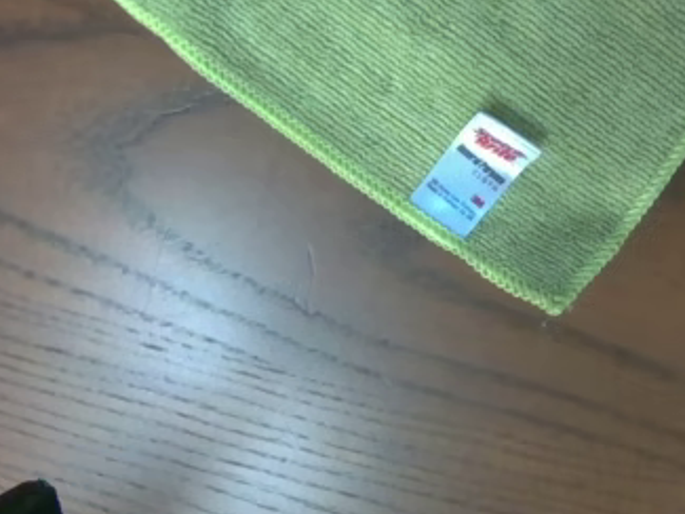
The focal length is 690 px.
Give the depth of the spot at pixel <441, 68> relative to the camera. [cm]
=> Close to 20.1 cm.
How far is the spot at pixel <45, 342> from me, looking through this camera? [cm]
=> 24.6 cm from the camera.
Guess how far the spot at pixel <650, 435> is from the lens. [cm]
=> Its depth is about 21.7 cm.
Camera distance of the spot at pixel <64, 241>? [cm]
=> Close to 23.6 cm.
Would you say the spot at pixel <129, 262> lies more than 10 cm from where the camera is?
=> yes
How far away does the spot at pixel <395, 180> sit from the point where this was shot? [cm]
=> The depth is 20.9 cm.
